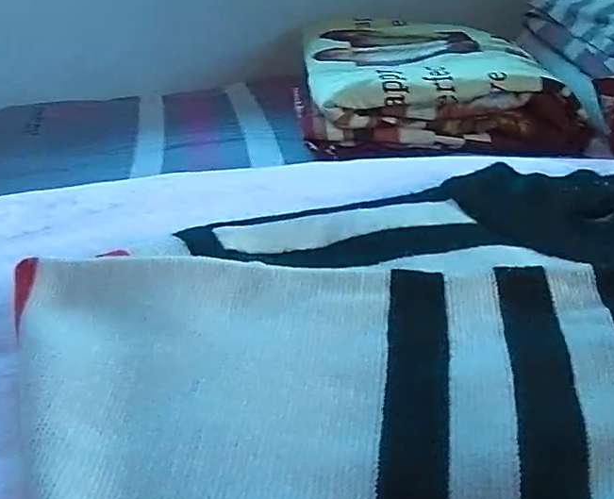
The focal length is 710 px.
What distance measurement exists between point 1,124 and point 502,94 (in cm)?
109.4

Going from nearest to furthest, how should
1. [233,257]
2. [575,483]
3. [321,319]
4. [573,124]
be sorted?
[575,483], [321,319], [233,257], [573,124]

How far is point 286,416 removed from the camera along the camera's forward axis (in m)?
0.183

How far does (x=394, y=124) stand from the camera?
3.748 ft

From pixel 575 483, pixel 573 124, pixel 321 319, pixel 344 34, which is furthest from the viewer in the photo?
pixel 344 34

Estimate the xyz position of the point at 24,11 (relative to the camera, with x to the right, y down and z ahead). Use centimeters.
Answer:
(-66.1, -59.6, 151.9)

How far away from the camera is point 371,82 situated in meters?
1.144

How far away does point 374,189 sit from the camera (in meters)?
0.347

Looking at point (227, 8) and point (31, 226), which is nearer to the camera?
point (31, 226)

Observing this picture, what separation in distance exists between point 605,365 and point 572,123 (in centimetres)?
105.8

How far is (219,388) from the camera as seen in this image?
0.193 metres

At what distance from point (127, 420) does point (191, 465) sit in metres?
0.026

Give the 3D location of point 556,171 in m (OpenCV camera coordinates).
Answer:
(0.136, -0.047, 0.366)

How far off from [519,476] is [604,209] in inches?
7.52

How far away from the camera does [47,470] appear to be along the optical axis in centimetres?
16.5

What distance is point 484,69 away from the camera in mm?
1159

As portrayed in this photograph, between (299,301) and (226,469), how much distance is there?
0.072m

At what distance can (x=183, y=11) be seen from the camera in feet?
5.250

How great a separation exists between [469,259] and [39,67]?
1.552 metres

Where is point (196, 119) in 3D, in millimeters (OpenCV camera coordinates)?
(-224, -274, 1424)

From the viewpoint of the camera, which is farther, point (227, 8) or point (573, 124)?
point (227, 8)

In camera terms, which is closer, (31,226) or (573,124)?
(31,226)

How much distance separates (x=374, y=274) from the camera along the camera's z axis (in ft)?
0.784
